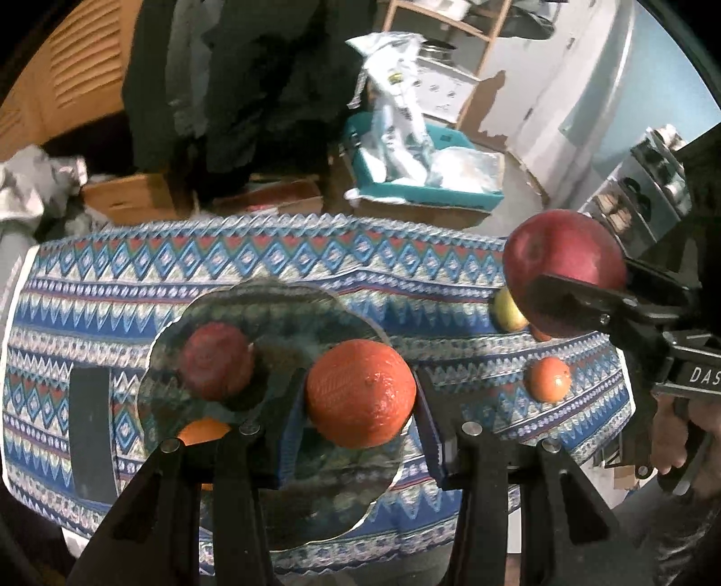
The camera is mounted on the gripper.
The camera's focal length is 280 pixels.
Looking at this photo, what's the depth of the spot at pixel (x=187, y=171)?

Estimated at 61.8 centimeters.

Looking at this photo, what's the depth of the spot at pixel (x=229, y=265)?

Estimated at 30.1 centimeters.

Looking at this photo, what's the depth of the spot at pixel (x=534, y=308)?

Estimated at 11.1 centimeters.

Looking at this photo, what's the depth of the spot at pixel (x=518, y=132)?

Estimated at 142.3 centimeters.

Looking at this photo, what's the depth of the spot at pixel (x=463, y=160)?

Estimated at 52.3 centimeters.

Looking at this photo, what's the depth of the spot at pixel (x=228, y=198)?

Estimated at 66.0 centimeters.

